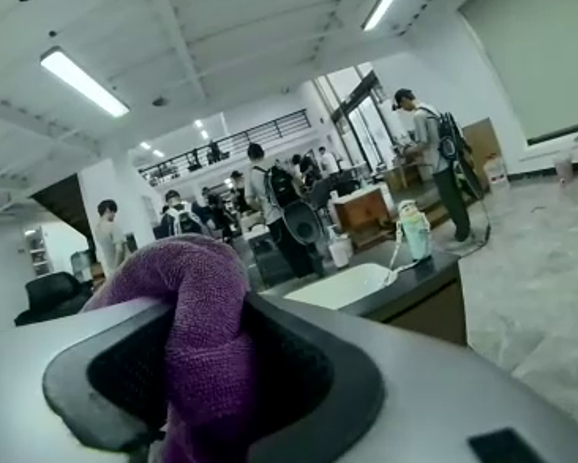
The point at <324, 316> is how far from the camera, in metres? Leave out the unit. 0.093
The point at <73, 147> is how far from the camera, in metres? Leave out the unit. 2.187
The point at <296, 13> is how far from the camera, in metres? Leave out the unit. 1.971
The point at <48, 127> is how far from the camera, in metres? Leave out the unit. 1.628
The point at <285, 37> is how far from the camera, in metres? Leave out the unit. 2.350
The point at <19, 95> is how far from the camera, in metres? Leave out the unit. 1.019
